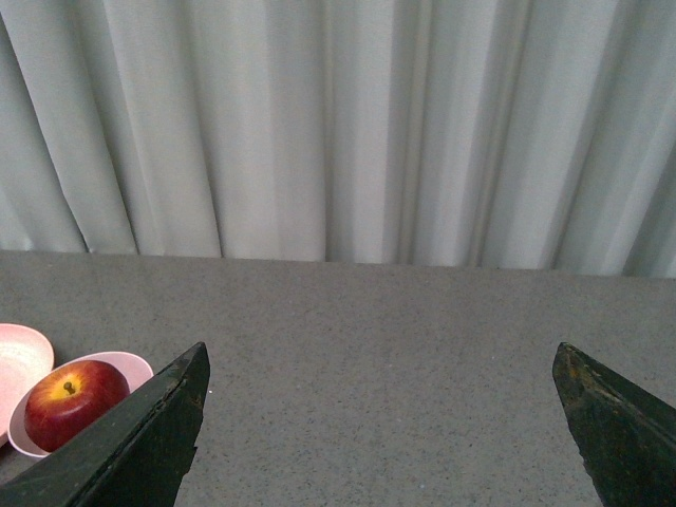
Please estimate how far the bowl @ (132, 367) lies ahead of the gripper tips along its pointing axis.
24.5 centimetres
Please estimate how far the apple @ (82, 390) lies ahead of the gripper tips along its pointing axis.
17.4 centimetres
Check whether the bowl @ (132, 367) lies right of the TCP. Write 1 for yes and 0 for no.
0
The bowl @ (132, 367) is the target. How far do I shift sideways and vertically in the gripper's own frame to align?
22.5 centimetres left / 24.8 centimetres down
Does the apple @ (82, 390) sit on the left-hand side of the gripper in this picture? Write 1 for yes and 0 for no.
1
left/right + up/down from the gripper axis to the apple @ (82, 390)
22.6 centimetres left / 20.4 centimetres down
